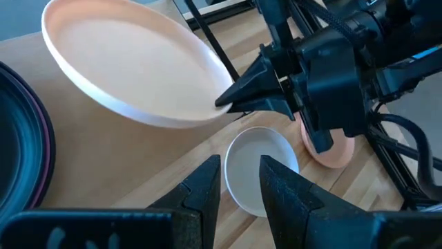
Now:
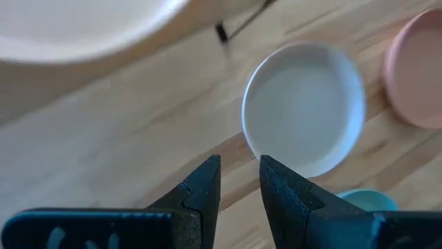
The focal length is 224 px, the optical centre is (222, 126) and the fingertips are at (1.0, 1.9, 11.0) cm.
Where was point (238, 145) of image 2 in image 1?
[226, 199]
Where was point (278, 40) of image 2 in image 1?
[238, 127]
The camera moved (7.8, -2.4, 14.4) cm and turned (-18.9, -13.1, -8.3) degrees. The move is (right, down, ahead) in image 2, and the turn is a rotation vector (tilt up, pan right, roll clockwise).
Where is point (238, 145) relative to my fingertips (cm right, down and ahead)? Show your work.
In image 1: (226, 199)
Lens distortion: small
Corrected for the turn = (226, 199) rotated by (18.9, 13.1, 8.3) degrees = (272, 127)
Disparity in x = 272 - 238 = 34 px
Pixels from centre = 272 - 222 = 50 px
Depth = (focal length * move right - pixels from centre * move ahead) / disparity = (224 * 7.8 - 50 * 14.4) / 34 = (1747.2 - 720) / 34 = 1027.2 / 34 = 30.2 cm
Right of the camera = (x - centre x) * depth / focal length = (238 - 222) * 30.2 / 224 = 2.2 cm
Down from the camera = (y - centre y) * depth / focal length = (145 - 126) * 30.2 / 224 = 2.6 cm
Offset = (right, down, depth) - fingertips = (2.2, 2.6, 30.2) - (1.0, 1.9, 11.0) = (1.2, 0.7, 19.2) cm
If I closed now, would that point be between the fingertips? no
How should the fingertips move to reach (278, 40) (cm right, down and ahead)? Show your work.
In image 1: (238, 127)
Lens distortion: small
Corrected for the turn = (238, 127) rotated by (18.9, 13.1, 8.3) degrees = (299, 55)
Disparity in x = 299 - 278 = 21 px
Pixels from centre = 299 - 222 = 77 px
Depth = (focal length * move right - pixels from centre * move ahead) / disparity = (224 * 7.8 - 77 * 14.4) / 21 = (1747.2 - 1108.8) / 21 = 638.4 / 21 = 30.4 cm
Right of the camera = (x - centre x) * depth / focal length = (278 - 222) * 30.4 / 224 = 7.6 cm
Down from the camera = (y - centre y) * depth / focal length = (40 - 126) * 30.4 / 224 = -11.7 cm
Offset = (right, down, depth) - fingertips = (7.6, -11.7, 30.4) - (1.0, 1.9, 11.0) = (6.6, -13.6, 19.4) cm
If I closed now, would that point be between the fingertips? no
